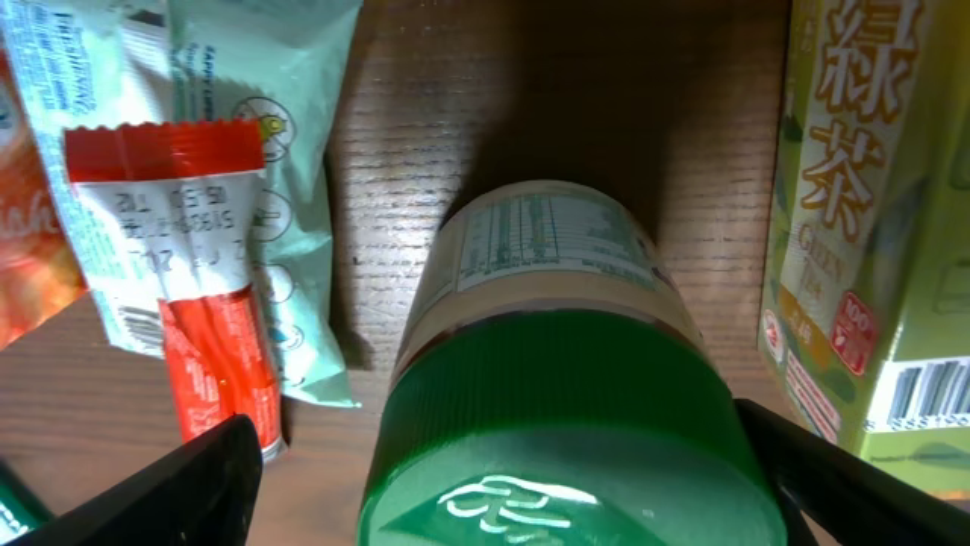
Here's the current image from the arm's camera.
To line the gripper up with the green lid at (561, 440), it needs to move 0.4 in to the right.
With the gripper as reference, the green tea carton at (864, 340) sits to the right.
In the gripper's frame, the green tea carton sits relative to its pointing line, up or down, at 0.8 in up.
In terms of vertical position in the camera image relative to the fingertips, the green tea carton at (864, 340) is further up.
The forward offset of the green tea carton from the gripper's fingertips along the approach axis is 0.4 in.
